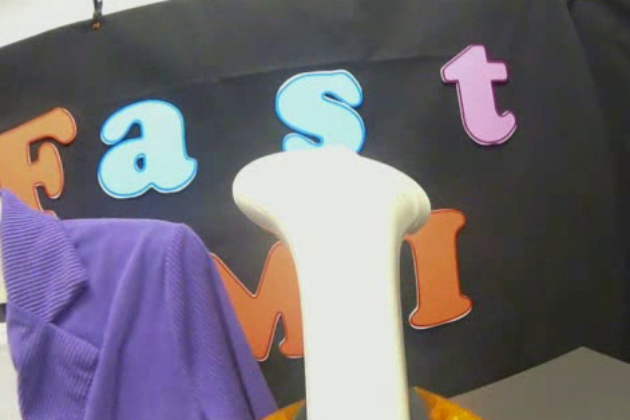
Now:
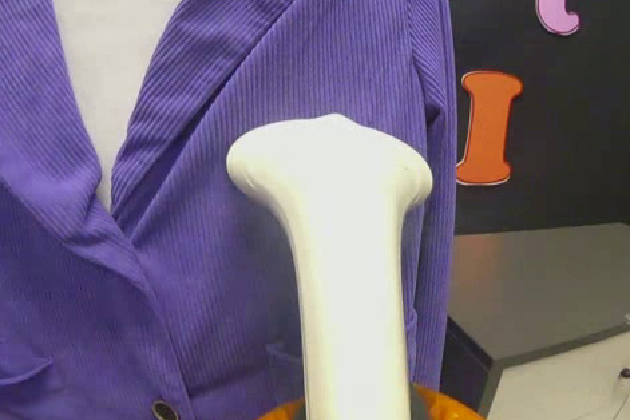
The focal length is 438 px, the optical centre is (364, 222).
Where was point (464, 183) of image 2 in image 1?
[422, 328]
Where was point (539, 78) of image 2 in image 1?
[481, 199]
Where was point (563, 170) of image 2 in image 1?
[530, 284]
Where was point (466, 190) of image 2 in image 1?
[423, 336]
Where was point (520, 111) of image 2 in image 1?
[468, 242]
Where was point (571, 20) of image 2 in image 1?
[505, 122]
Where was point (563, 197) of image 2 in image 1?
[537, 309]
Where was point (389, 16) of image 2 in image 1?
[165, 383]
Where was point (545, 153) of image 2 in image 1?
[505, 273]
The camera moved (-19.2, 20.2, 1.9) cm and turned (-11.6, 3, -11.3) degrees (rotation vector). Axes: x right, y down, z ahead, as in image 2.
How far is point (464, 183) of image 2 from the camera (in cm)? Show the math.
In image 1: (422, 328)
Lens distortion: too large to triangulate
Depth by eye ≈ 105.0 cm
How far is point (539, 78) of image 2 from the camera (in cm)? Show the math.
In image 1: (481, 199)
Lens distortion: too large to triangulate
Depth by eye ≈ 101.9 cm
